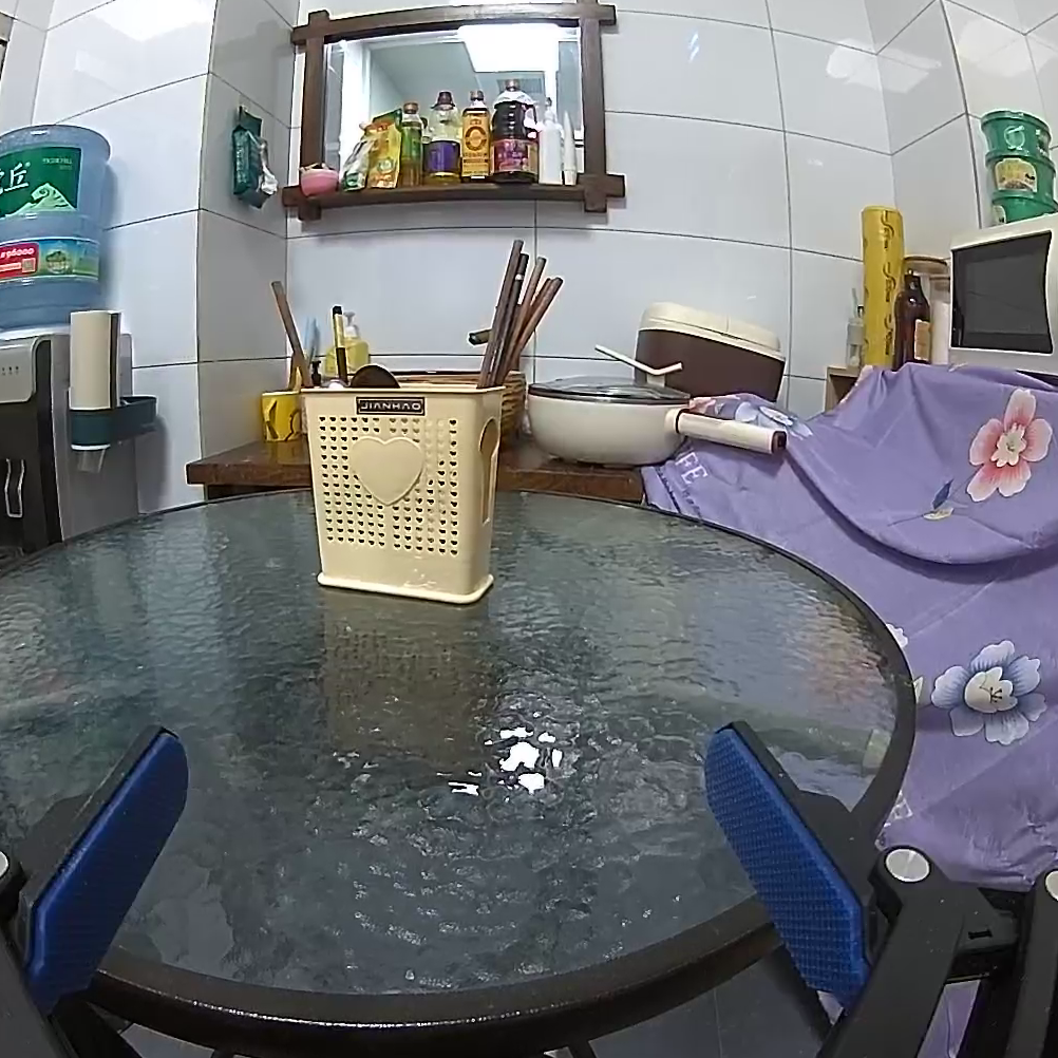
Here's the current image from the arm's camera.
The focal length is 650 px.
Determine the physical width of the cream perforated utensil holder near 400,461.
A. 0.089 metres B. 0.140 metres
B
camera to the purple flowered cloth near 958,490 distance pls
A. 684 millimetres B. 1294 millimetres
A
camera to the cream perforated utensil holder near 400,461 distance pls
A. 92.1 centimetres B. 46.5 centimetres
B
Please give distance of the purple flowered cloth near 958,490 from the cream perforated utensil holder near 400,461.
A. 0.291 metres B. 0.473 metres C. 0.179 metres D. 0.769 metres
D
